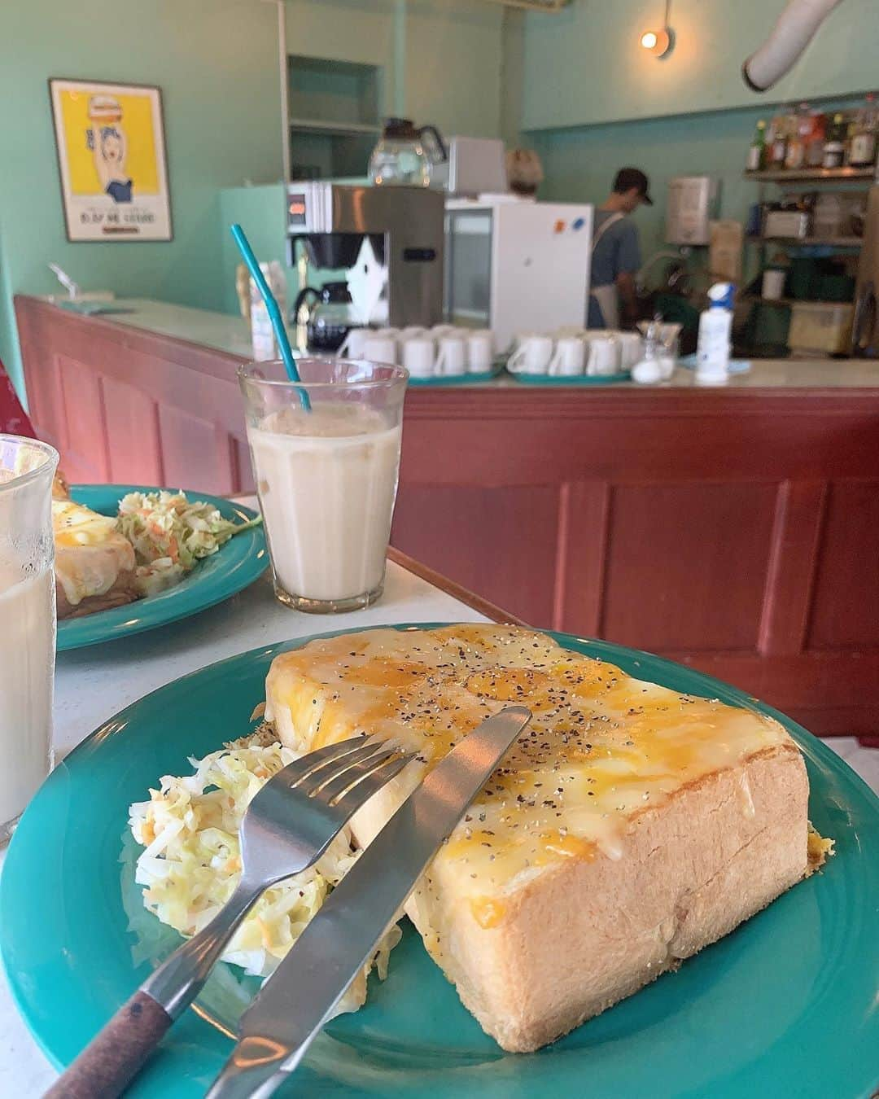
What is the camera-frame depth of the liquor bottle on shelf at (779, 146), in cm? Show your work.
Edges: (781, 115), (777, 170)
Real size across the line of sight ≈ 37.0 cm
Size in the image = √((781 − 777)² + (170 − 115)²) = 55 px
Focal length ≈ 870 px
Distance = focal length × real size ÷ size in the image = 870 × 37.0 ÷ 55 = 585.3 cm
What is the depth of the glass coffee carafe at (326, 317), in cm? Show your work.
Edges: (324, 282), (324, 354)
Real size across the line of sight ≈ 27.7 cm
Size in the image = 354 − 282 = 72 px
Distance = focal length × real size ÷ size in the image = 870 × 27.7 ÷ 72 = 334.7 cm
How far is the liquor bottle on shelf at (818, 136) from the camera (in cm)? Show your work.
Edges: (821, 112), (812, 167)
Real size across the line of sight ≈ 36.5 cm
Size in the image = √((821 − 812)² + (167 − 112)²) = 56 px
Distance = focal length × real size ÷ size in the image = 870 × 36.5 ÷ 56 = 567.1 cm
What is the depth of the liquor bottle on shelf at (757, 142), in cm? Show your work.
Edges: (760, 119), (753, 172)
Real size across the line of sight ≈ 36.9 cm
Size in the image = √((760 − 753)² + (172 − 119)²) = 53 px
Distance = focal length × real size ÷ size in the image = 870 × 36.9 ÷ 53 = 605.7 cm
